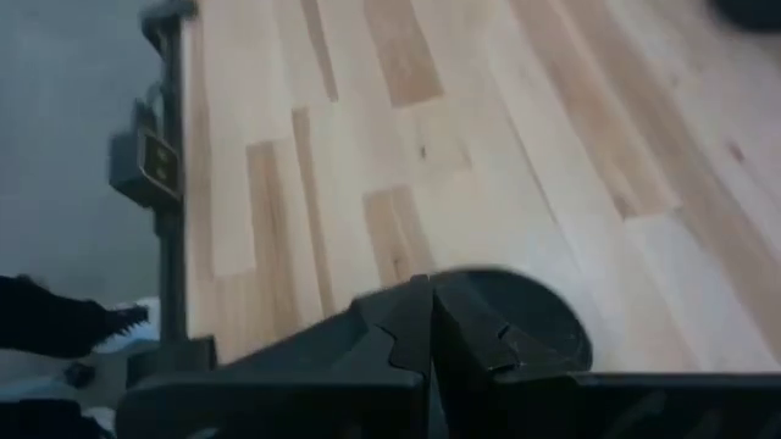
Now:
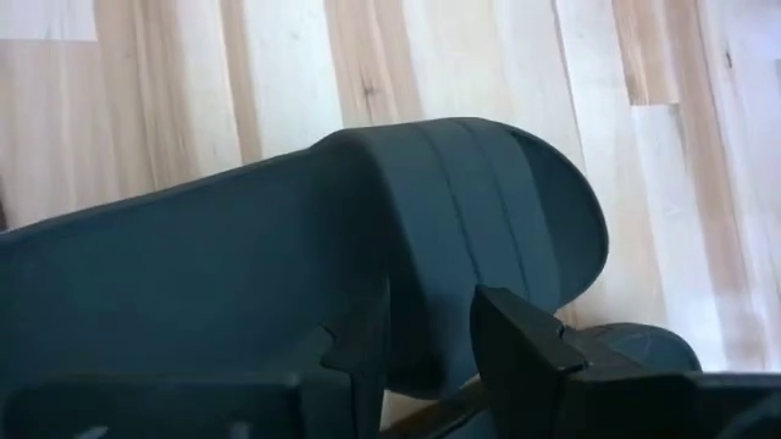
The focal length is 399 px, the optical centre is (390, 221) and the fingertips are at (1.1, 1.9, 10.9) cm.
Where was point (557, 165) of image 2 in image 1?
[529, 288]
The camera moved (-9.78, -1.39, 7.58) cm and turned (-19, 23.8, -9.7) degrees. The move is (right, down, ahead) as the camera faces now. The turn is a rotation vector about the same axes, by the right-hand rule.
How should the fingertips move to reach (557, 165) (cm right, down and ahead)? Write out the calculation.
In image 1: (529, 288)
Lens distortion: small
Without the rotation = (529, 288) rotated by (19, -23.8, 9.7) degrees = (356, 161)
Disparity in x = 356 - 557 = -201 px
Pixels from centre = 356 - 390 = -34 px
Depth = (focal length × move right - pixels from centre × move ahead) / disparity = (399 × (-9.78) - (-34) × 7.58) / (-201) = (-3902.22 - (-257.72)) / (-201) = -3644.5 / (-201) = 18.1 cm
Right of the camera = (x - centre x) × depth / focal length = (557 - 390) × 18.1 / 399 = 7.6 cm
Down from the camera = (y - centre y) × depth / focal length = (165 - 221) × 18.1 / 399 = -2.5 cm
Offset = (right, down, depth) - fingertips = (7.6, -2.5, 18.1) - (1.1, 1.9, 10.9) = (6.5, -4.4, 7.2) cm
Is that point where the fingertips would close? no
